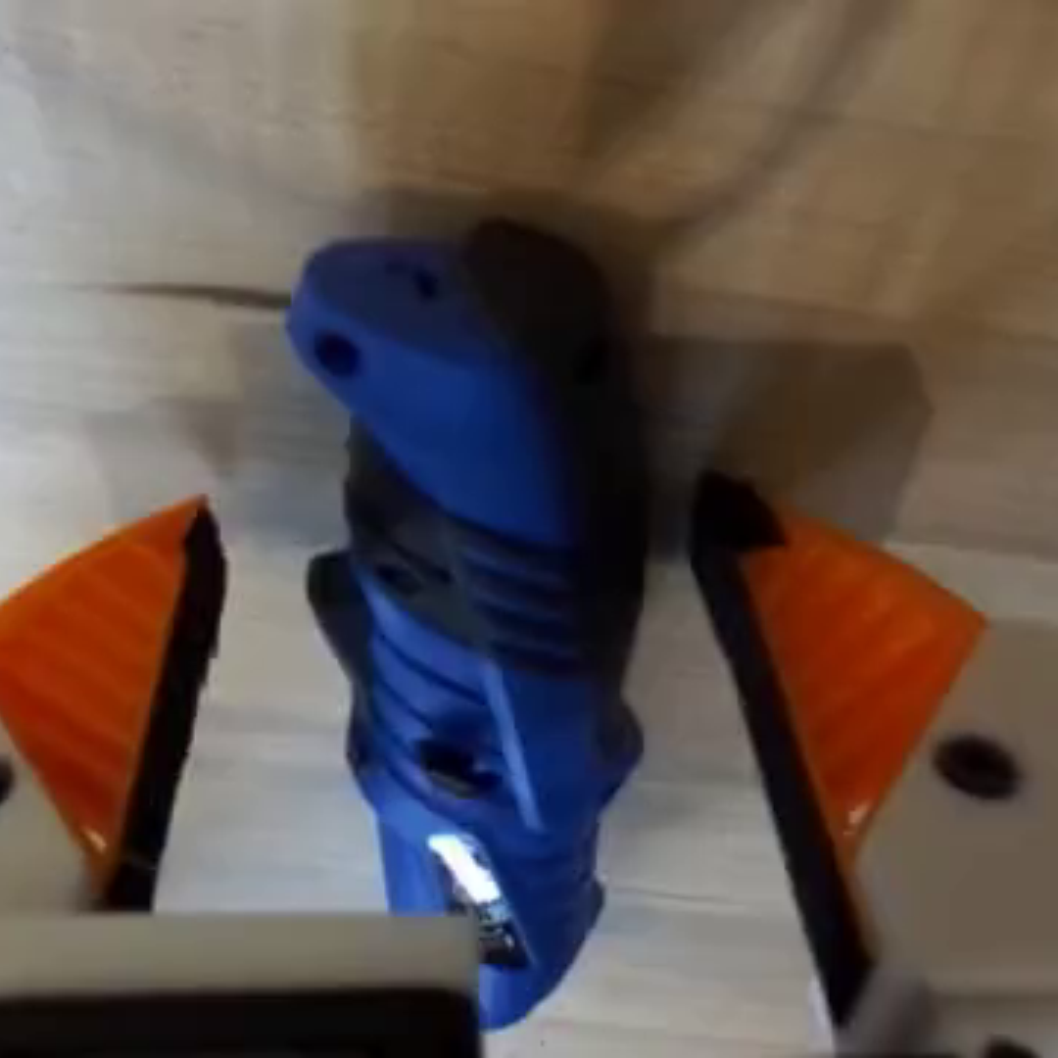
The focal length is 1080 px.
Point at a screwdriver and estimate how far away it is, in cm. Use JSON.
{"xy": [471, 559], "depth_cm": 18.3}
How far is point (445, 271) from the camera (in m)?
0.178
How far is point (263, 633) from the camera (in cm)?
24.8
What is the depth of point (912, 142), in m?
0.160
